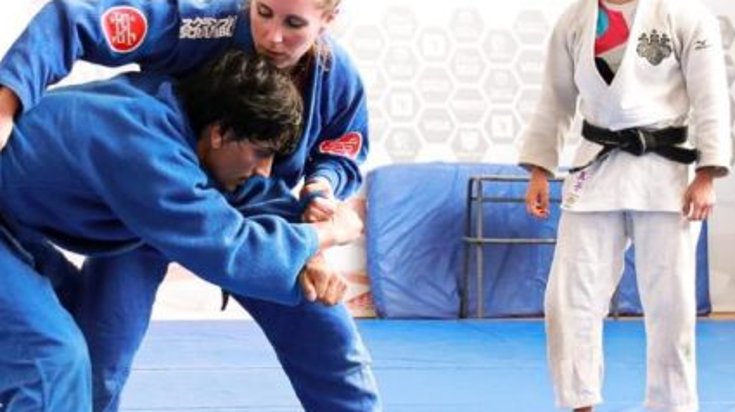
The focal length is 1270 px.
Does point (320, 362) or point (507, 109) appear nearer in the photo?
point (320, 362)

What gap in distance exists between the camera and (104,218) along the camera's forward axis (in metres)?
2.31

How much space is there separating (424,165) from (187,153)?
5.23 m

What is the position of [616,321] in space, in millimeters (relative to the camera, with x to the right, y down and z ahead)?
(1421, 656, 7237)

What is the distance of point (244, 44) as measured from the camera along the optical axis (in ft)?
8.34

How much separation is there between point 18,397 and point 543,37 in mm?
5971

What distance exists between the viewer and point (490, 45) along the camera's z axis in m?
7.68

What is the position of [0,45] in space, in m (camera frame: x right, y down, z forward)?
(-2.02, -0.88, 7.08)

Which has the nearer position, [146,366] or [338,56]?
[338,56]

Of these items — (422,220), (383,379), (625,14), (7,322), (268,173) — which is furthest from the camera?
(422,220)

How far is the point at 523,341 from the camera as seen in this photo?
6.14 meters

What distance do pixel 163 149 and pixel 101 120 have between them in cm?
12

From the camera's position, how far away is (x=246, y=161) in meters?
2.35

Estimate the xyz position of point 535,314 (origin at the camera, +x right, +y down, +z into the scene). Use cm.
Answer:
(98, 63, 744)

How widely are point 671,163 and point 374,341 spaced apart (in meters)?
2.62

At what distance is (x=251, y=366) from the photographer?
5.19m

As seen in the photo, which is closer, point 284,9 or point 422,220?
point 284,9

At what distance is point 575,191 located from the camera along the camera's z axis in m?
3.85

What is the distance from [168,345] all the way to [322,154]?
129 inches

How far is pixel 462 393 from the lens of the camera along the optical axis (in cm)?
454

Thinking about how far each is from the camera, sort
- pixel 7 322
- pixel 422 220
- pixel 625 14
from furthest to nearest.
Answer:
pixel 422 220
pixel 625 14
pixel 7 322

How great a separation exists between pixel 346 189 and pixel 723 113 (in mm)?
1426

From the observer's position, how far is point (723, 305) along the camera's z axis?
7.90 m
